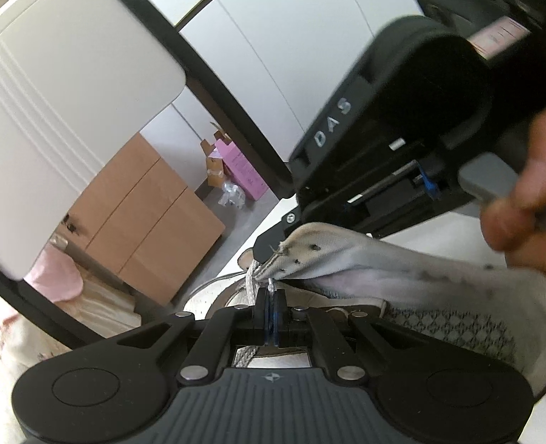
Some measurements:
> What's the depth of point (x=179, y=317) in this frame? Tell me briefly.
Close to 9.0 centimeters.
> How far off is point (x=155, y=222) from whoever took this picture? Tell me briefly.
Estimated at 129.7 centimeters.
> point (x=304, y=319) or point (x=159, y=260) nearer to camera
Tell me briefly.
Point (x=304, y=319) is the nearer one.
> How long would a straight line from point (x=369, y=342) to point (x=155, y=222) be? Tell me briefly.
approx 138.2 centimeters
> Depth to point (x=460, y=408), please. Tell me briefly.
Maybe 3.7 centimeters.
> I'd like the distance from the camera to point (x=249, y=326). Tell me briefly.
I'd estimate 10.0 centimeters.
